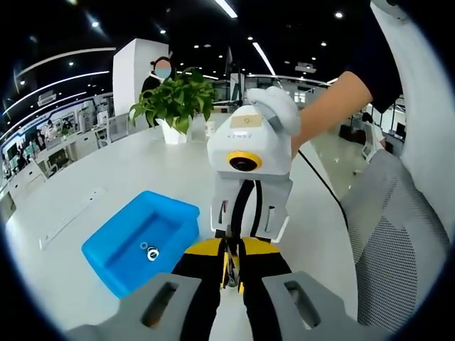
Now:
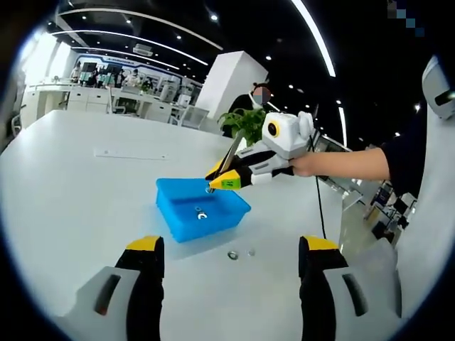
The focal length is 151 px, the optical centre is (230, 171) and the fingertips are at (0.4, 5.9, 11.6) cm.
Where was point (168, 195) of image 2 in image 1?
[102, 256]
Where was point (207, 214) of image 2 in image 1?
[156, 246]
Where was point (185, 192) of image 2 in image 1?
[120, 236]
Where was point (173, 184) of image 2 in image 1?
[102, 236]
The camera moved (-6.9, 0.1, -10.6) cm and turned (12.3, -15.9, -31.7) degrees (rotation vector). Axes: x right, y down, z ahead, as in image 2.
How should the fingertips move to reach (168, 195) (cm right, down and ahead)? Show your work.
Match in image 1: (102, 256)
Lens distortion: too large to triangulate
Depth by eye ≈ 29.1 cm
Right of the camera ≈ -12.8 cm
Down from the camera ≈ 5.0 cm
From the fingertips = (right, down, depth) − fingertips = (-12.8, 5.0, 29.1) − (0.4, 5.9, 11.6) = (-13.2, -0.9, 17.5) cm
Between the fingers? no
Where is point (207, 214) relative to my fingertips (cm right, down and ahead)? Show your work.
Match in image 1: (156, 246)
Lens distortion: too large to triangulate
Depth by eye ≈ 31.0 cm
Right of the camera ≈ -4.9 cm
Down from the camera ≈ 9.2 cm
From the fingertips = (right, down, depth) − fingertips = (-4.9, 9.2, 31.0) − (0.4, 5.9, 11.6) = (-5.3, 3.3, 19.4) cm
Between the fingers? no
